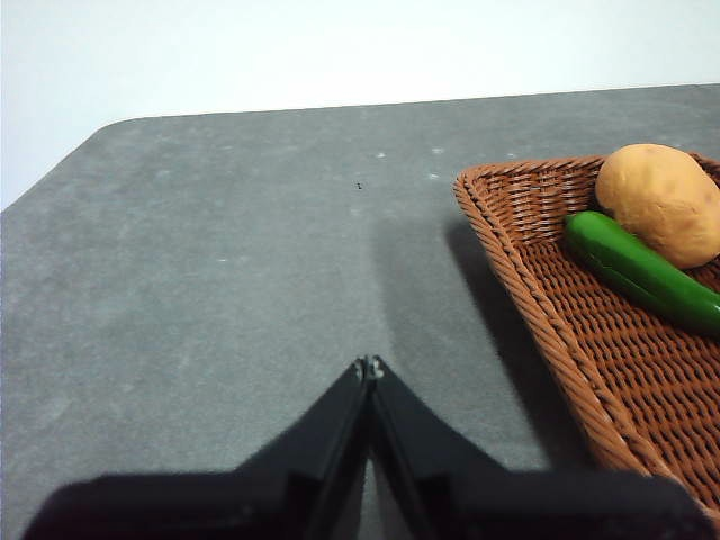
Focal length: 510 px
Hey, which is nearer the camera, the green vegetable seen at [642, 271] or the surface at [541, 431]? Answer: surface at [541, 431]
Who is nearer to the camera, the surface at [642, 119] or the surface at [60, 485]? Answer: surface at [60, 485]
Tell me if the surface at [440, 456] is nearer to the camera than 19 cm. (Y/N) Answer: Y
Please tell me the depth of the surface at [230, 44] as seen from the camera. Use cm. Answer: 69.1
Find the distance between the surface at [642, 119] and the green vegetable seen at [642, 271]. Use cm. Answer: 42.1
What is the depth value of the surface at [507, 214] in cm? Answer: 38.1
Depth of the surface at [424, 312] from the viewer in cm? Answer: 33.6
